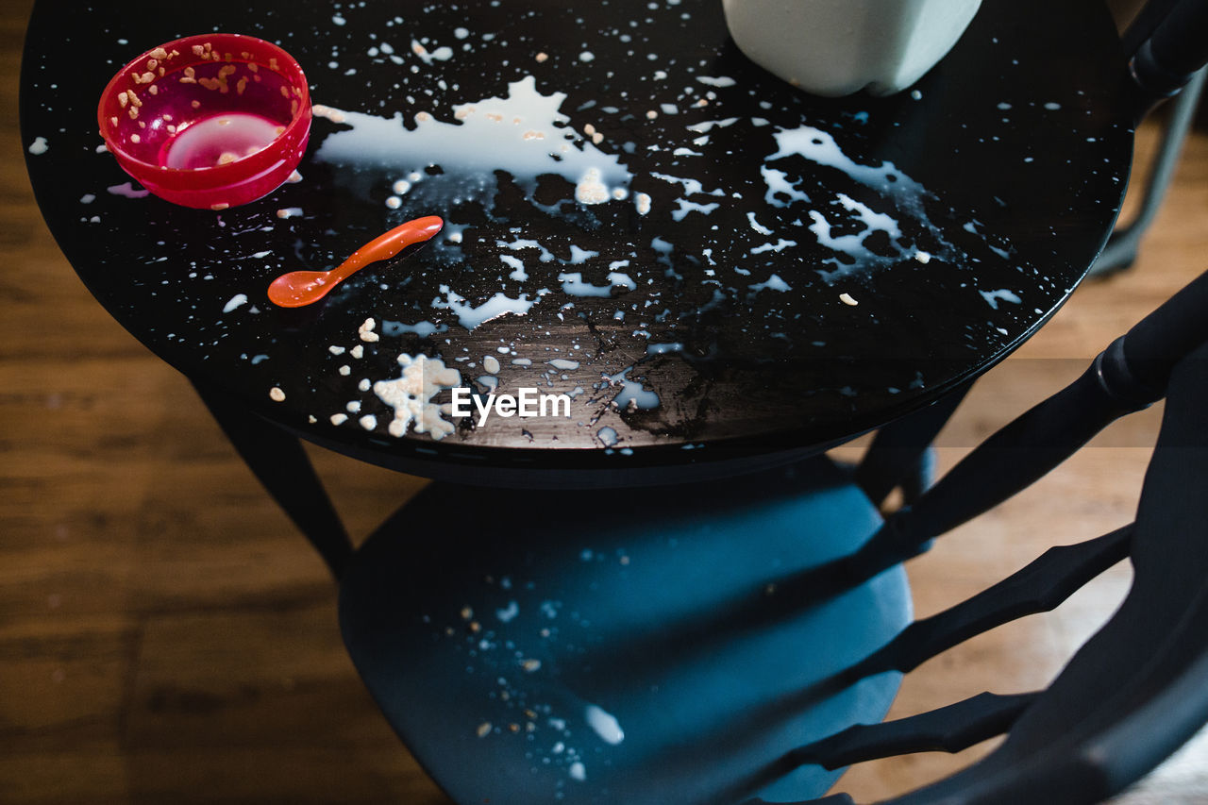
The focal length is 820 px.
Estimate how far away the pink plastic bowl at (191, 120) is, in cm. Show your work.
Opposite edges: (97, 120), (311, 120)
True size ~ 18.1 cm
Size in the image = 311 - 97 = 214 px
Distance = focal length * true size / size in the image = 820 * 18.1 / 214 = 69.4 cm
